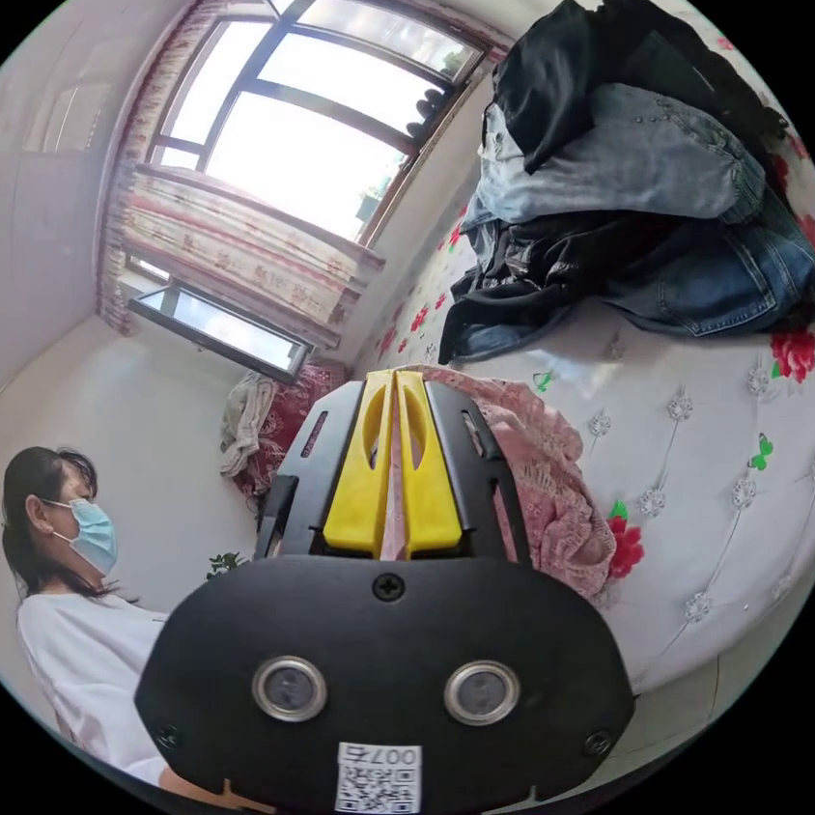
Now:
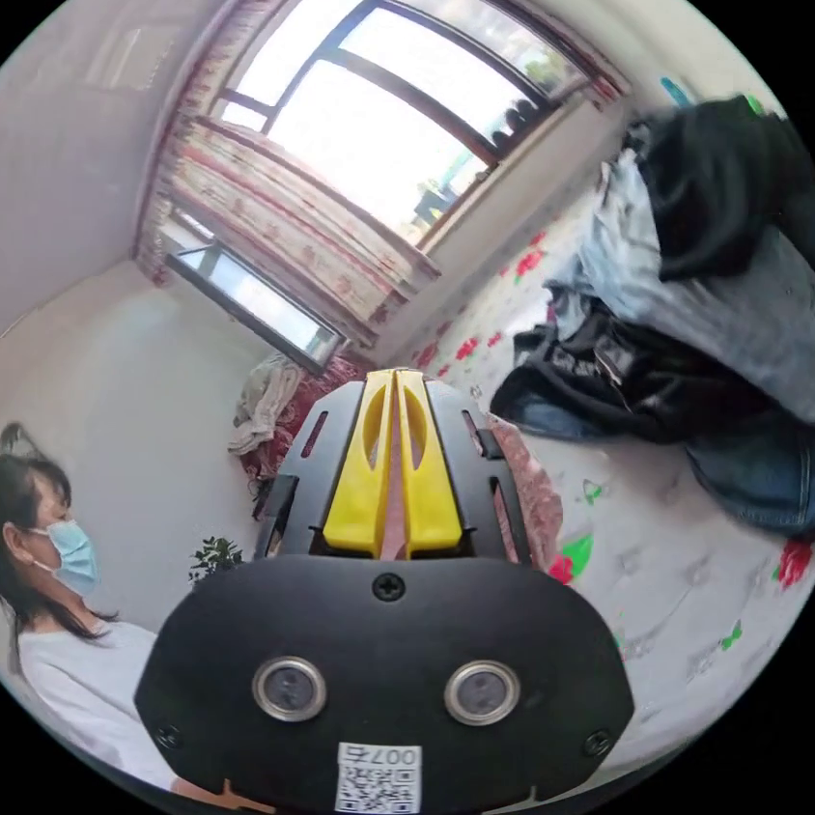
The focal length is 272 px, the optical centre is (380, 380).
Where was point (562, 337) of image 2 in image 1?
[485, 268]
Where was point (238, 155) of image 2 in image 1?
[179, 195]
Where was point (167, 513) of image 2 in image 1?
[172, 546]
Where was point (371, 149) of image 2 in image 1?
[299, 164]
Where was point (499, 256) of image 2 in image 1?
[436, 234]
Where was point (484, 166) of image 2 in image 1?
[405, 157]
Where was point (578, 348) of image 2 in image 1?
[497, 269]
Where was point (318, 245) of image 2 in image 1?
[267, 263]
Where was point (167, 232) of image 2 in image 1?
[125, 281]
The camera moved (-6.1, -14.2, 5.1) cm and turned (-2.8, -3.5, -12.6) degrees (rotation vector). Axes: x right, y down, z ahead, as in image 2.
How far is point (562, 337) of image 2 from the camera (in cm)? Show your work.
In image 1: (485, 268)
Lens distortion: too large to triangulate
Depth ~ 54.0 cm
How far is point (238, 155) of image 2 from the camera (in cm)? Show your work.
In image 1: (179, 195)
Lens distortion: too large to triangulate
Depth ~ 119.0 cm
